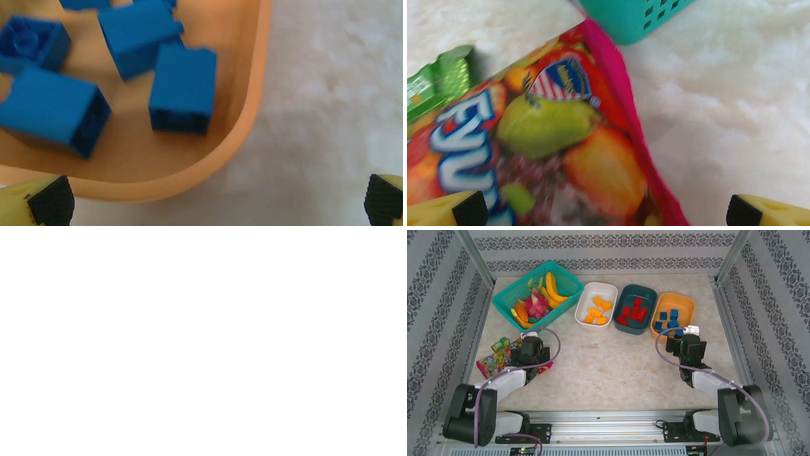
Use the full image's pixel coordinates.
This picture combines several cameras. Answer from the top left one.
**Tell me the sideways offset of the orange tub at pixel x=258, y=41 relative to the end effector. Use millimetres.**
right: 16 mm

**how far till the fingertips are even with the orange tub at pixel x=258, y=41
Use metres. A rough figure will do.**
approximately 0.06 m

